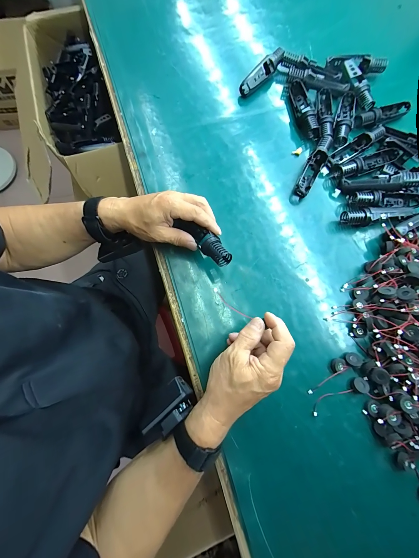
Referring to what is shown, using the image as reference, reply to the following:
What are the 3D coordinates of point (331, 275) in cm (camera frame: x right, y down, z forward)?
(19.8, -0.6, 37.2)

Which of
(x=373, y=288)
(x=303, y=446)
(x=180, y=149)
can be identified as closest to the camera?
(x=303, y=446)

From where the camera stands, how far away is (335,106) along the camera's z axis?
46.2 cm

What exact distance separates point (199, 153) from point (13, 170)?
133.3cm

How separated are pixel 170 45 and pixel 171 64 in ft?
0.19

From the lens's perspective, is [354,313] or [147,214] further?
[354,313]

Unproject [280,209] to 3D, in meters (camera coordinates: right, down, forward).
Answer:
(0.125, -0.123, 0.397)

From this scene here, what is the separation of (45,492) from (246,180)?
462 mm

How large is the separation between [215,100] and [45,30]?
2.272 feet

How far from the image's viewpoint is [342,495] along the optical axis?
0.31 metres

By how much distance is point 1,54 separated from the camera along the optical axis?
3.210 feet

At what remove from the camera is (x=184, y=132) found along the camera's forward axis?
0.42 metres

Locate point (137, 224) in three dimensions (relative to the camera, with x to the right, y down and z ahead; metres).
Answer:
(-0.099, -0.076, 0.316)

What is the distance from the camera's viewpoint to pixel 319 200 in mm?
402

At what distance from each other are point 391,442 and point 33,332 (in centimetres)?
46.3

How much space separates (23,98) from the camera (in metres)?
1.12

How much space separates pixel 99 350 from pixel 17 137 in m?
1.65

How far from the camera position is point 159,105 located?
17.16 inches

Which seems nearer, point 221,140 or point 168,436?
point 168,436

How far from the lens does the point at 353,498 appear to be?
0.31 meters

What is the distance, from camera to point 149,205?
307mm

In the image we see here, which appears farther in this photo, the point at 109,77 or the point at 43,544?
the point at 109,77

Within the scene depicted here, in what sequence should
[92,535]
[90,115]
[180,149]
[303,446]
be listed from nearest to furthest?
[92,535], [303,446], [180,149], [90,115]
